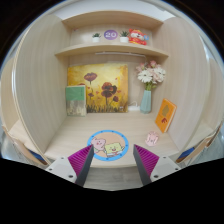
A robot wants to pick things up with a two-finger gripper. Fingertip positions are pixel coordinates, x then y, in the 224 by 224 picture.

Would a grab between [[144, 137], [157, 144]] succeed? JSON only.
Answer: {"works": true}

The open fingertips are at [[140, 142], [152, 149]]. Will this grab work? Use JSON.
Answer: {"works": false, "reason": "misses"}

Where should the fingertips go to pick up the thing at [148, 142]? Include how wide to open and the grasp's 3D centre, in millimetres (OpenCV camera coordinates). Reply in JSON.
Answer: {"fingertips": [[145, 135], [158, 141]], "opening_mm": 84, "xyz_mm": [227, 151, 441]}

